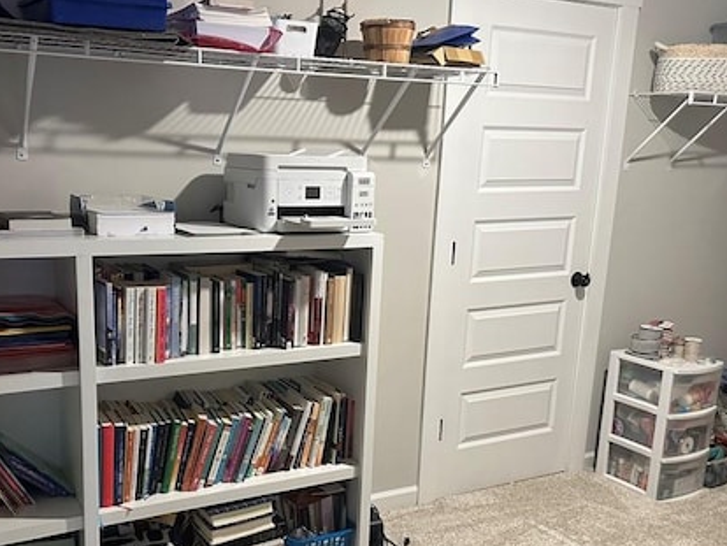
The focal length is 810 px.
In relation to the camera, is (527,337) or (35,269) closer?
(35,269)

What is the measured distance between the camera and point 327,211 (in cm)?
231

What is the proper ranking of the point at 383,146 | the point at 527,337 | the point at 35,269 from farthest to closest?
the point at 527,337, the point at 383,146, the point at 35,269

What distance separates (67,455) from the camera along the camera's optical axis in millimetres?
2263

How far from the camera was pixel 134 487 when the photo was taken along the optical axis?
7.10 feet

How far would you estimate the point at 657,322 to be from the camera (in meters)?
3.77

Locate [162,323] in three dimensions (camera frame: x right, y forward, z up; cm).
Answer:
(-54, 215, -14)

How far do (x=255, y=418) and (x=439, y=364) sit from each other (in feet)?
3.37

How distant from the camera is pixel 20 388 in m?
1.94

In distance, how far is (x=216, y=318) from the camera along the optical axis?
7.44 feet

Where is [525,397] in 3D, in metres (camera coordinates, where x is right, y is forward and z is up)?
(0.68, 3.47, -0.53)

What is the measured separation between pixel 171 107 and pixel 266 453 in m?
1.07

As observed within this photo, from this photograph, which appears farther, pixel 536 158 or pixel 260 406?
pixel 536 158

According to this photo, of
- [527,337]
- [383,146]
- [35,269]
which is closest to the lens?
[35,269]

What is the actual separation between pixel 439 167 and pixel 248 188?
94 centimetres

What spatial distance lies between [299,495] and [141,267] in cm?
89

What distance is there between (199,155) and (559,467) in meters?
2.18

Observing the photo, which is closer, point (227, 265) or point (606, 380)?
point (227, 265)

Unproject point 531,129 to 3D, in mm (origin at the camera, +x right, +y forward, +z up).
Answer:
(636, 3227, 547)

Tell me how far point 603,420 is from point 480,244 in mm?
1075

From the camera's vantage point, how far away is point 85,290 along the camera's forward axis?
1.95 meters

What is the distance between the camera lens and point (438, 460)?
3244 mm

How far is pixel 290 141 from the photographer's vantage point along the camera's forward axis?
266 cm
